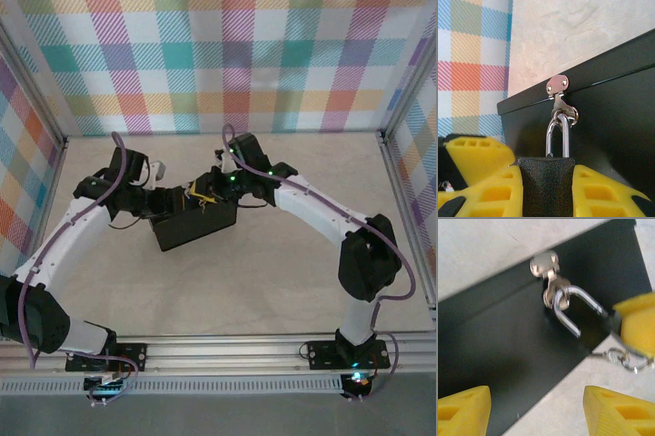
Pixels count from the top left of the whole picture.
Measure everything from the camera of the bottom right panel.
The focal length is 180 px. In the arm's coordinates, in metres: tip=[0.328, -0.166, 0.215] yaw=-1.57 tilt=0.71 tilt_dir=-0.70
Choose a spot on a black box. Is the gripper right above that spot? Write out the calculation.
Black box: pixel (484, 345)
Where the gripper would land: (518, 384)
Gap right in the image ≈ -0.021 m
Gap up in the image ≈ 0.026 m
Image right, in the arm's axes = (cos(yaw), sin(yaw)) = (cos(-1.57), sin(-1.57)) = (0.001, -1.000)
Image up, in the arm's axes = (-sin(yaw), cos(yaw)) = (1.000, 0.001)
Move = gap right × image right + gap up × image up = -0.021 × (0.001, -1.000) + 0.026 × (1.000, 0.001) = (0.026, 0.021) m
Target = tip + move = (0.328, -0.166) + (0.026, 0.021) = (0.354, -0.145) m
Length of the move = √(0.026² + 0.021²) = 0.033 m
Lined up (within 0.02 m)? 0.033 ≥ 0.02, so no
